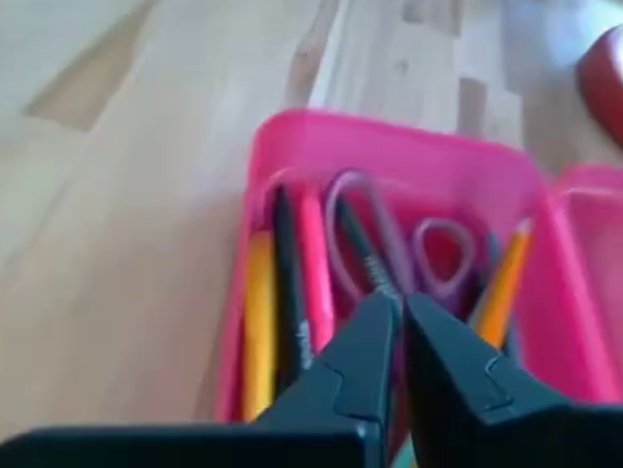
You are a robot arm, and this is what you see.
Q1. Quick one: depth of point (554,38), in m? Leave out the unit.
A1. 0.377

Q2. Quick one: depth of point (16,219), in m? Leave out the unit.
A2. 0.210

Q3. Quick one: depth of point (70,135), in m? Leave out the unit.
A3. 0.238

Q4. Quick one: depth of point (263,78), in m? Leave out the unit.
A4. 0.285

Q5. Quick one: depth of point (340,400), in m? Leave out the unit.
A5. 0.062

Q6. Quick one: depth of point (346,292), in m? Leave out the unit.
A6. 0.198

